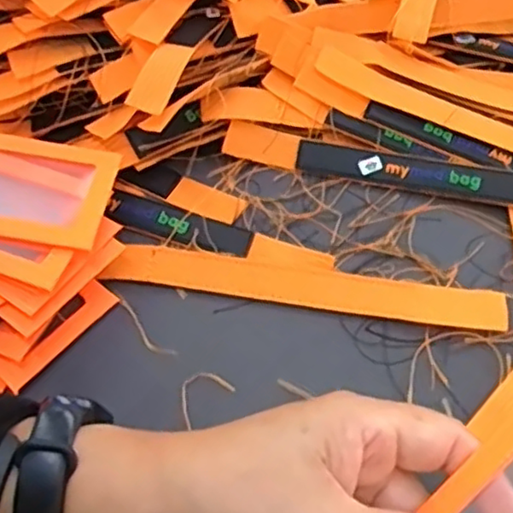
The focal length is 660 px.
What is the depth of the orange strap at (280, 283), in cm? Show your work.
Endpoints: (113, 261), (507, 315)
Real size ≈ 20.2 cm
Size in the image = √((507 - 113)² + (315 - 261)²) = 398 px
Distance from the camera = focal length · real size / size in the image = 660 · 20.2 / 398 = 33.5 cm
